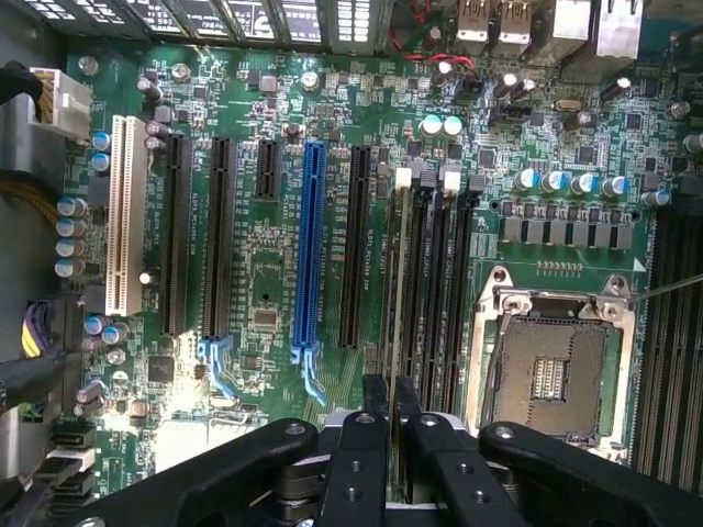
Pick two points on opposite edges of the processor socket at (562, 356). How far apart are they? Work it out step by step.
True span ≈ 7.7 cm
Edges: (471, 347), (631, 363)
Apparent span = √((631 - 471)² + (363 - 347)²) = 161 px
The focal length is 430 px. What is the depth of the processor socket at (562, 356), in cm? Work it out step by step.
Distance = focal length · true span / apparent span = 430 · 7.7 / 161 = 20.6 cm
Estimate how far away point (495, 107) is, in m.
0.191
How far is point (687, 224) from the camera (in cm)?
19.4
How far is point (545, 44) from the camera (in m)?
0.174
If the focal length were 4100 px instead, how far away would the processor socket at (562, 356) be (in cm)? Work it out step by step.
Distance = focal length · true span / apparent span = 4100 · 7.7 / 161 = 196.1 cm
